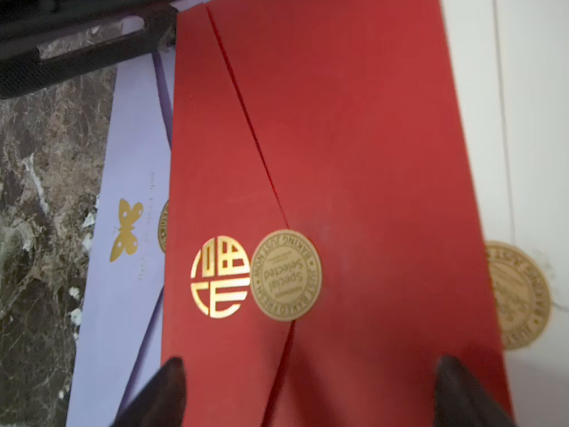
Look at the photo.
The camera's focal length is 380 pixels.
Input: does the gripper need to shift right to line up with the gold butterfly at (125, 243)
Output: no
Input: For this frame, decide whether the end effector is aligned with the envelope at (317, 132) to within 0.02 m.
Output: no
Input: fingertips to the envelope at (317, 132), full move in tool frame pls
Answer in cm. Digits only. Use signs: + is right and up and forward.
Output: 0.2, 4.0, 5.4
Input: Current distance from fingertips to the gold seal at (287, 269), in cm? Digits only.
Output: 3.3
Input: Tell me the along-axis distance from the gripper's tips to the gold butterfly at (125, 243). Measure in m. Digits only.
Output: 0.069
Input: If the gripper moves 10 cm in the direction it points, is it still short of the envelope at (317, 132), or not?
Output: no
